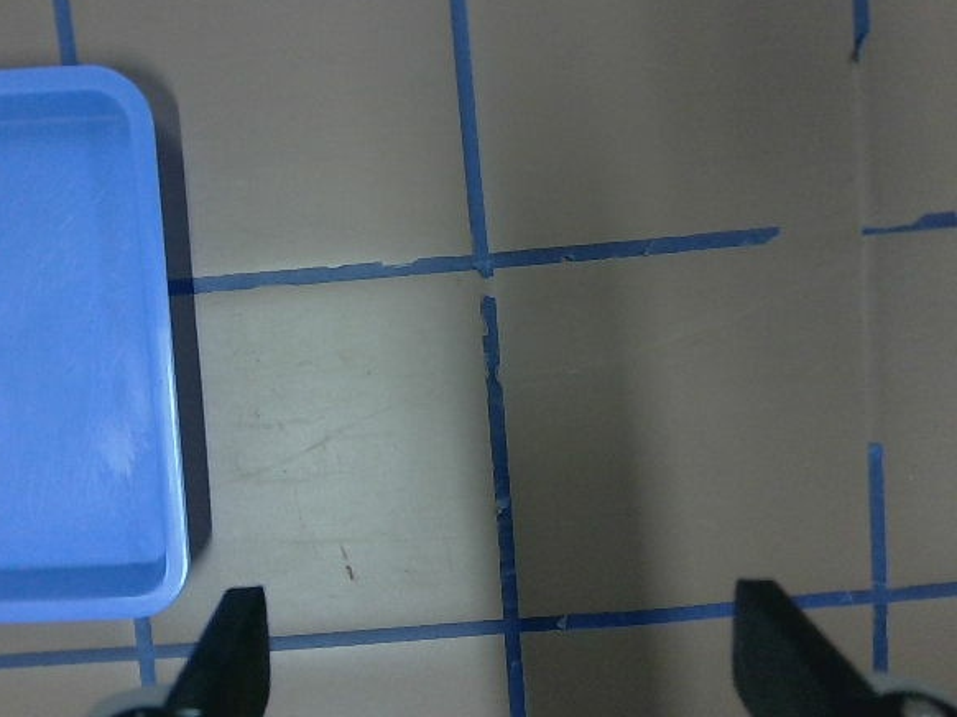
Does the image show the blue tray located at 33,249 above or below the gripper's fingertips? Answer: Above
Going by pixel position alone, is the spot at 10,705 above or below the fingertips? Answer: Below
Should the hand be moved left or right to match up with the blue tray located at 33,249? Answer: Left
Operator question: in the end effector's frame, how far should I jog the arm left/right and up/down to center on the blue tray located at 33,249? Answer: Left 0.261 meters; up 0.071 meters
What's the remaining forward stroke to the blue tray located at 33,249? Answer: 0.319 meters
